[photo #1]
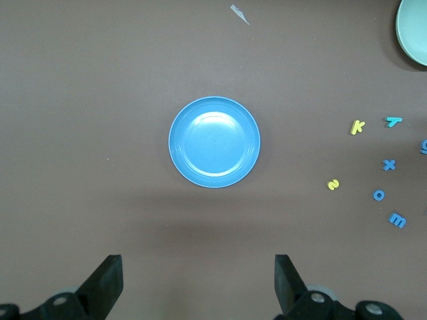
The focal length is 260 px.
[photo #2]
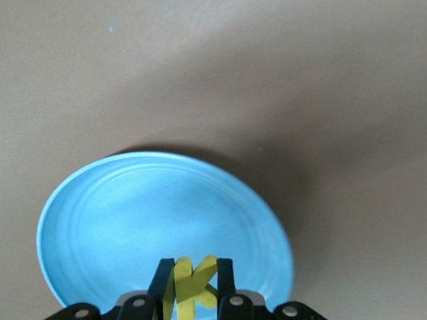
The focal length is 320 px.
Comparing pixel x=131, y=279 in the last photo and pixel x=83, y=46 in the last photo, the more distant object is pixel x=131, y=279 in the last photo.
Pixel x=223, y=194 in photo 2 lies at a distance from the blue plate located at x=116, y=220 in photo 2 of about 9.0 cm.
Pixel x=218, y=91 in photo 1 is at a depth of 56.9 cm.
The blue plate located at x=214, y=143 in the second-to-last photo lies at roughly 57.5 cm from the camera.
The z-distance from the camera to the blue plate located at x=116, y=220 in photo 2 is 25.0 cm.
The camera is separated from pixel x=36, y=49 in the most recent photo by 21.2 cm.
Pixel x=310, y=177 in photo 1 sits 59.7 cm from the camera.
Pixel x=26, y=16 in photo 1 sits 53.9 cm from the camera.
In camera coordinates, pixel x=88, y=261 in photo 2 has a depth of 26.4 cm.
